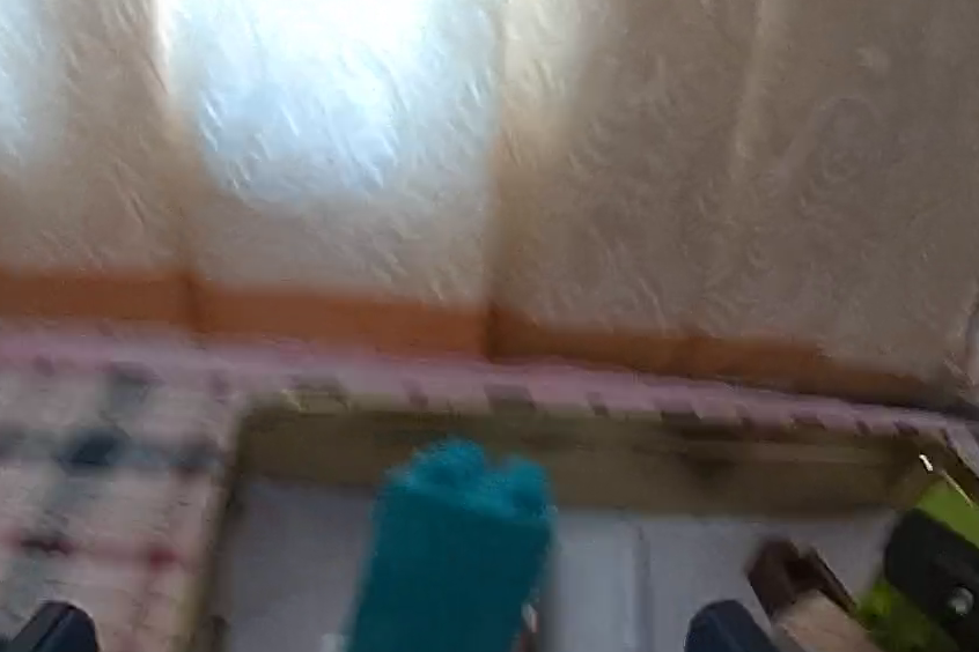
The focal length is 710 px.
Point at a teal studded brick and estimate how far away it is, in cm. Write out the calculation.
Position in the image: (457, 525)
Endpoints: (373, 545), (531, 595)
Size in the image = √((531 − 373)² + (595 − 545)²) = 166 px
Real size ≈ 3.0 cm
Depth = focal length × real size ÷ size in the image = 710 × 3.0 ÷ 166 = 12.8 cm
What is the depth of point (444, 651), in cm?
12.5
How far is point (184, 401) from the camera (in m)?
0.295
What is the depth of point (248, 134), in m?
0.282
